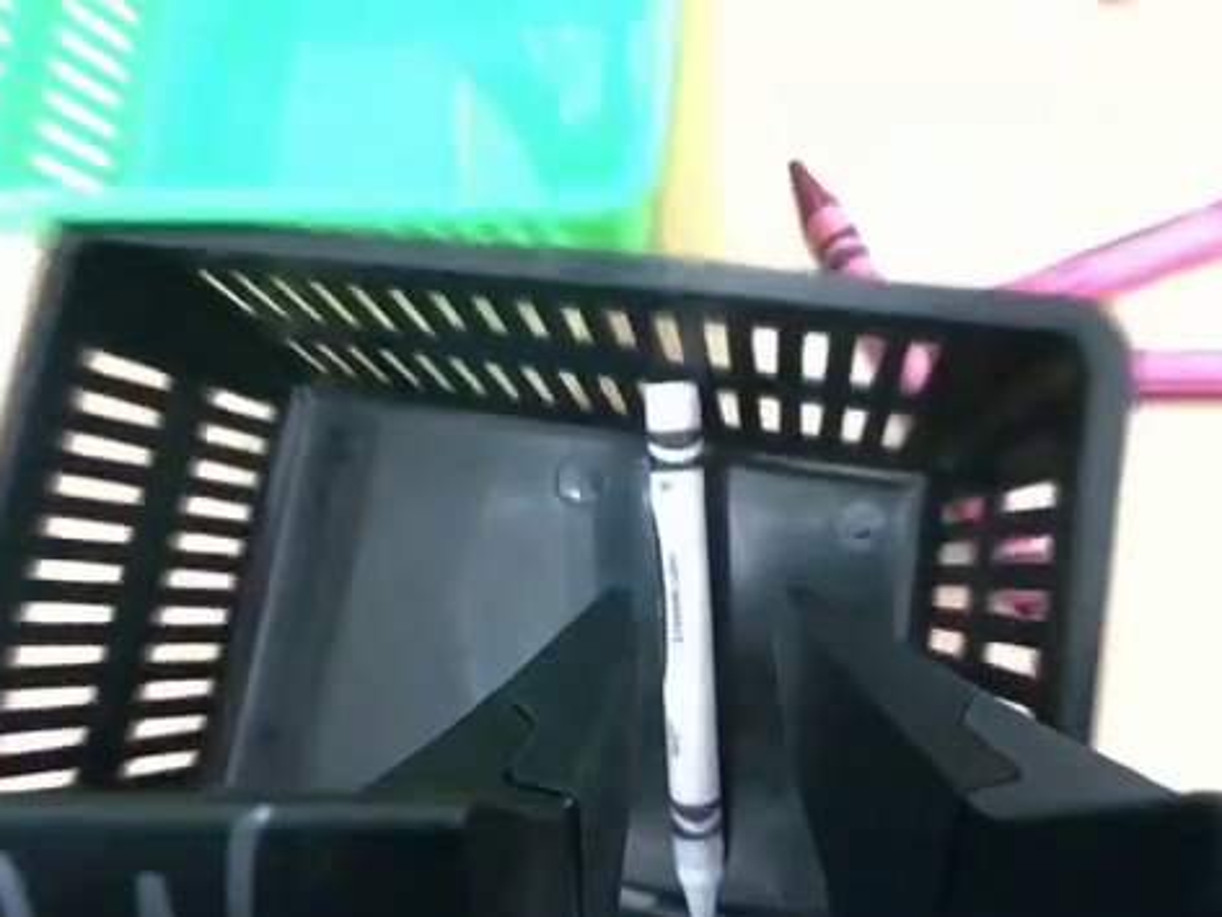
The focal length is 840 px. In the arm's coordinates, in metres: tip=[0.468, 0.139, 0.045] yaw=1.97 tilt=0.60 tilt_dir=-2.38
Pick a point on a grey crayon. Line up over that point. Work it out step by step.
Grey crayon: at (682, 651)
Where the gripper would land: (754, 618)
Gap right in the picture ≈ -0.010 m
Gap up in the picture ≈ -0.006 m
Picture right, in the arm's axes = (cos(yaw), sin(yaw)) = (cos(1.97), sin(1.97)) = (-0.389, 0.921)
Picture up, in the arm's axes = (-sin(yaw), cos(yaw)) = (-0.921, -0.389)
Move = gap right × picture right + gap up × picture up = -0.010 × (-0.389, 0.921) + (-0.006) × (-0.921, -0.389) = (0.009, -0.007) m
New position = tip + move = (0.468, 0.139) + (0.009, -0.007) = (0.477, 0.132) m
Distance to move = √(0.009² + (-0.007)²) = 0.011 m
Lined up before moving (within 0.02 m)? 0.011 < 0.02, so yes
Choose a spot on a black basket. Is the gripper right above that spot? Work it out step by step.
Black basket: at (516, 521)
Where the gripper would land: (754, 618)
Gap right in the picture ≈ -0.046 m
Gap up in the picture ≈ 0.018 m
Picture right, in the arm's axes = (cos(yaw), sin(yaw)) = (cos(1.97), sin(1.97)) = (-0.389, 0.921)
Picture up, in the arm's axes = (-sin(yaw), cos(yaw)) = (-0.921, -0.389)
Move = gap right × picture right + gap up × picture up = -0.046 × (-0.389, 0.921) + 0.018 × (-0.921, -0.389) = (0.001, -0.049) m
New position = tip + move = (0.468, 0.139) + (0.001, -0.049) = (0.469, 0.090) m
Distance to move = √(0.001² + (-0.049)²) = 0.049 m
Lined up (within 0.02 m)? 0.049 ≥ 0.02, so no
